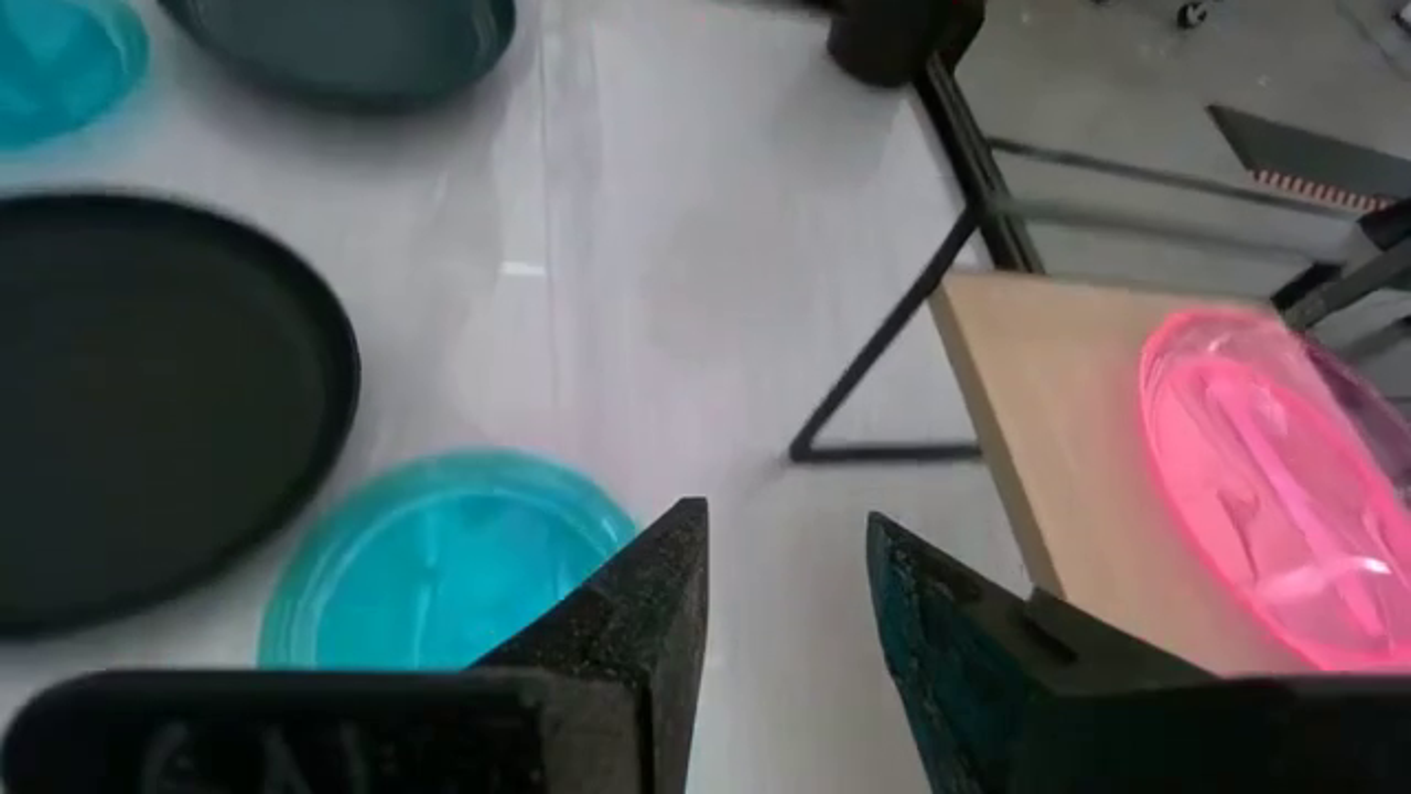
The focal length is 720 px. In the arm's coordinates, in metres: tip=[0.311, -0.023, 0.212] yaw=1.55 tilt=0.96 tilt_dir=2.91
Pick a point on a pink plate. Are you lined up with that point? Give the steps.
Pink plate: pixel (1262, 417)
Going straight down, the gripper lands at: (578, 731)
Offset right in the image ~ 0.243 m
Offset up in the image ~ 0.106 m
Image right, in the arm's axes = (cos(yaw), sin(yaw)) = (cos(1.55), sin(1.55)) = (0.021, 1.000)
Image up, in the arm's axes = (-sin(yaw), cos(yaw)) = (-1.000, 0.021)
Move = offset right * image right + offset up * image up = 0.243 * (0.021, 1.000) + 0.106 * (-1.000, 0.021) = (-0.101, 0.245) m
Target = tip + move = (0.311, -0.023) + (-0.101, 0.245) = (0.210, 0.222) m
Distance to move = sqrt((-0.101)**2 + 0.245**2) = 0.265 m
Lined up (within 0.02 m)? 0.265 >= 0.02, so no
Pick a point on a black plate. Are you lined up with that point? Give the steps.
Black plate: pixel (179, 345)
Going straight down, the gripper lands at: (578, 731)
Offset right in the image ~ -0.191 m
Offset up in the image ~ 0.141 m
Image right, in the arm's axes = (cos(yaw), sin(yaw)) = (cos(1.55), sin(1.55)) = (0.021, 1.000)
Image up, in the arm's axes = (-sin(yaw), cos(yaw)) = (-1.000, 0.021)
Move = offset right * image right + offset up * image up = -0.191 * (0.021, 1.000) + 0.141 * (-1.000, 0.021) = (-0.145, -0.188) m
Target = tip + move = (0.311, -0.023) + (-0.145, -0.188) = (0.166, -0.211) m
Distance to move = sqrt((-0.145)**2 + (-0.188)**2) = 0.237 m
Lined up (within 0.02 m)? 0.237 >= 0.02, so no
